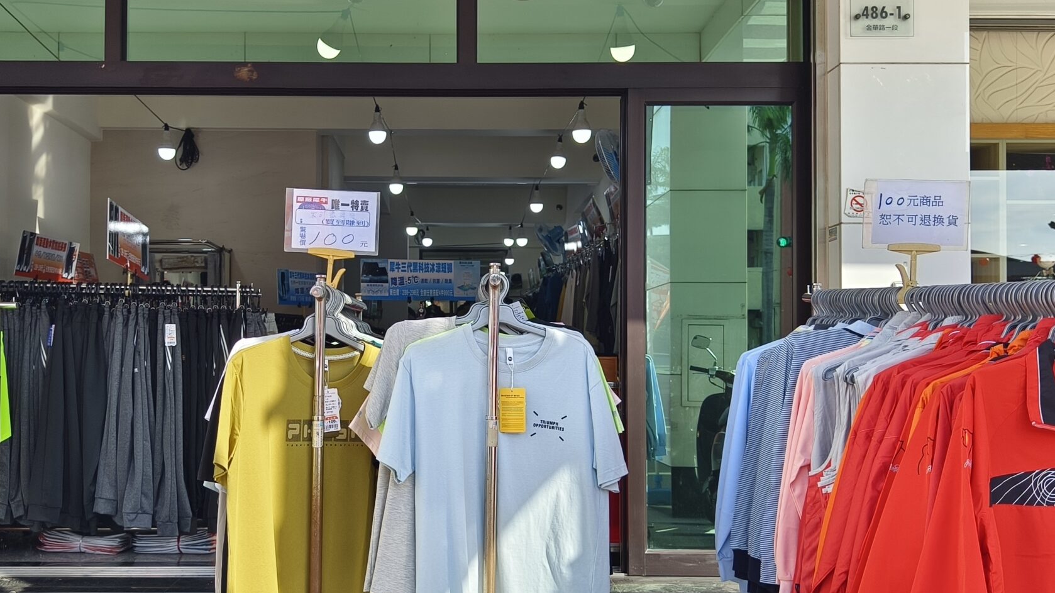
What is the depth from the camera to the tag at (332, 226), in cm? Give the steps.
Edges: (285, 222), (378, 222)
Actual size across the line of sight ~ 23.6 cm
Apparent size = 378 - 285 = 93 px
Focal length ~ 1070 px
Depth = focal length * actual size / apparent size = 1070 * 23.6 / 93 = 271.5 cm
